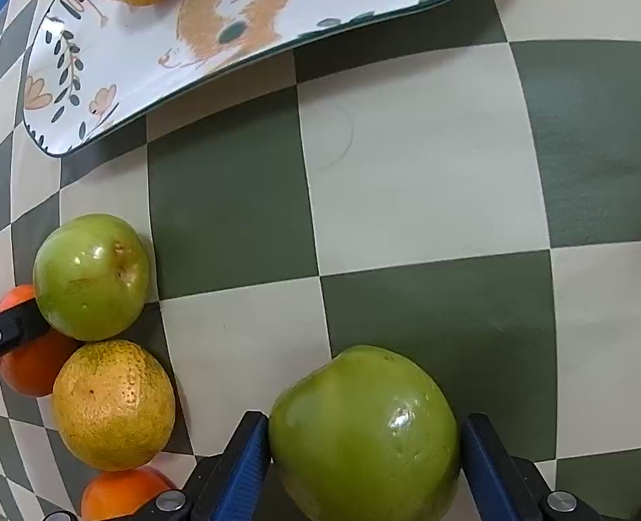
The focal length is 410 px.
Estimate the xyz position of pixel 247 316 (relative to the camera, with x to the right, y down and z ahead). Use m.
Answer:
(-0.029, 0.022, 0.158)

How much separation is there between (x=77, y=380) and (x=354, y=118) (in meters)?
0.147

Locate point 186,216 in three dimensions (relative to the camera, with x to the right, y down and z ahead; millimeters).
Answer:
(-57, -20, 168)

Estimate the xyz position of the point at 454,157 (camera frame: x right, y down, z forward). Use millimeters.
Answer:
(44, -35, 127)

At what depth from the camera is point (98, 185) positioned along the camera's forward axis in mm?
192

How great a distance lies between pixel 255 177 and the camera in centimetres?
15.5

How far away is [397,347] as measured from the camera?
13.6 cm

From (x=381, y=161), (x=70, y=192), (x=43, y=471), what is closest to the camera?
(x=381, y=161)

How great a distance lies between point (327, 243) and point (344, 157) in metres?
0.032

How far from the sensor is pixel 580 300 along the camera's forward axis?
112 mm

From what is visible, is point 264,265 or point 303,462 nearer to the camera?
point 303,462

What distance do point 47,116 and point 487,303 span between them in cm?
23.9

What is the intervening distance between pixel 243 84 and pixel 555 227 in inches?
5.15

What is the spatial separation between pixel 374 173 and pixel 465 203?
0.107 ft

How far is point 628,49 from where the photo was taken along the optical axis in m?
0.101

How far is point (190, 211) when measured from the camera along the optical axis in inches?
6.60

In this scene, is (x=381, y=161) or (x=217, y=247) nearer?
(x=381, y=161)

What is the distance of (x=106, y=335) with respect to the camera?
154mm

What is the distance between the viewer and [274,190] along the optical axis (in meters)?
0.152

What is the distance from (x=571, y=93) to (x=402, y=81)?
0.195 feet

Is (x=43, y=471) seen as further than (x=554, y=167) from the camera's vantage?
Yes

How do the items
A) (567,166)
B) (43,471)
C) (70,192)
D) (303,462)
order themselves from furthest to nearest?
(43,471)
(70,192)
(567,166)
(303,462)

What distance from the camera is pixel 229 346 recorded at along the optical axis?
6.38 inches
